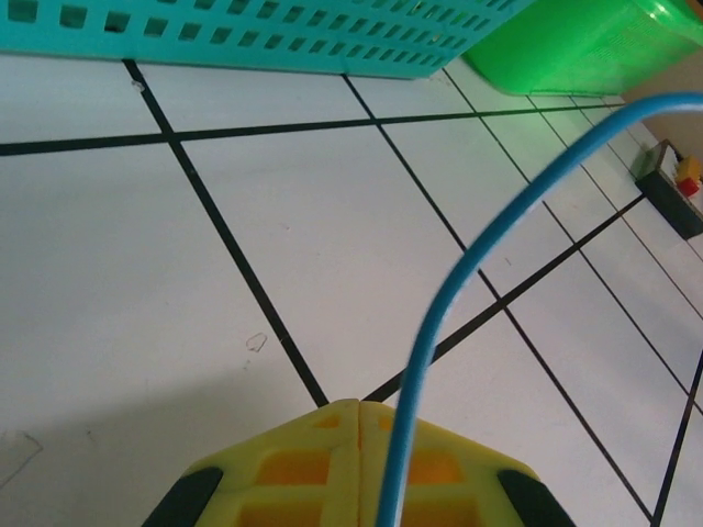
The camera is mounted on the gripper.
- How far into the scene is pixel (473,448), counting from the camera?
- 0.07 m
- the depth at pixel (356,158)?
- 0.18 m
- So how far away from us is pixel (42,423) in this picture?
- 0.08 m
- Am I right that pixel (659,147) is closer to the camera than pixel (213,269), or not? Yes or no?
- no
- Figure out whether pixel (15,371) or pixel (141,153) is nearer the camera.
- pixel (15,371)
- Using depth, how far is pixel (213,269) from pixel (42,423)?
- 0.05 m
